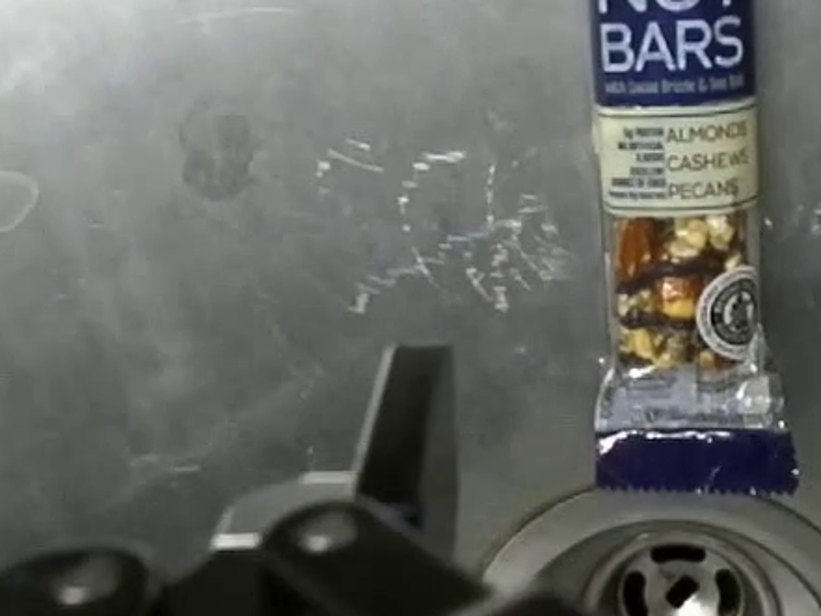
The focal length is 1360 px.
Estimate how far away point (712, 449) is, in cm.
30.8
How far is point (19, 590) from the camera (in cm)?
10.6
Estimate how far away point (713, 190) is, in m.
0.293
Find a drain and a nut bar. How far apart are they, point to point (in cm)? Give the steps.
Drain: pixel (712, 572), depth ≈ 35.0 cm
Nut bar: pixel (695, 438), depth ≈ 30.9 cm
Offset in the image plane ≈ 4.2 cm
Depth offset = 35.0 - 30.9 = 4.1 cm
Straight-line distance = √(offset in the image plane² + depth offset²) = √(4.2² + 4.1²) = 5.9 cm
